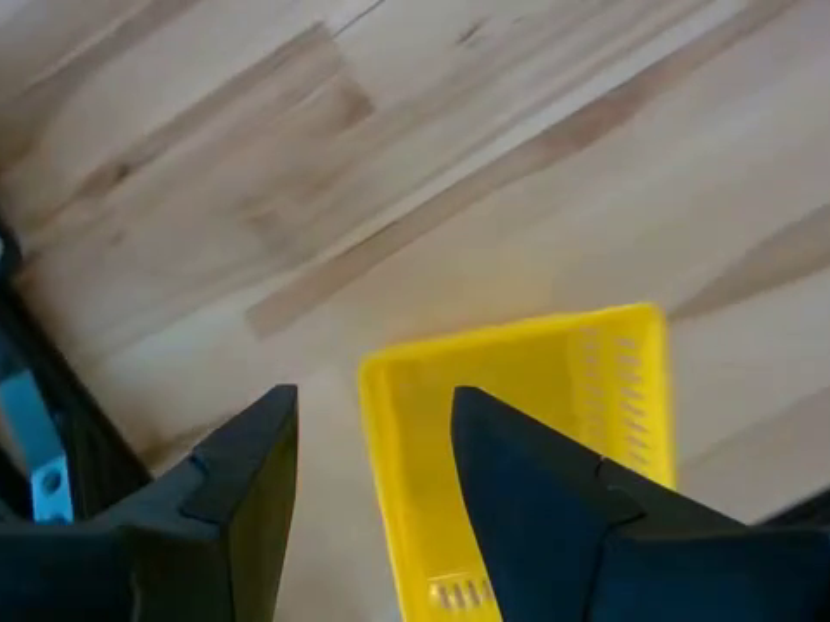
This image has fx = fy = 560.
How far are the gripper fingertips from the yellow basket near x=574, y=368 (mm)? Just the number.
188
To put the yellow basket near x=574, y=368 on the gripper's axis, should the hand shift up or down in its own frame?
down
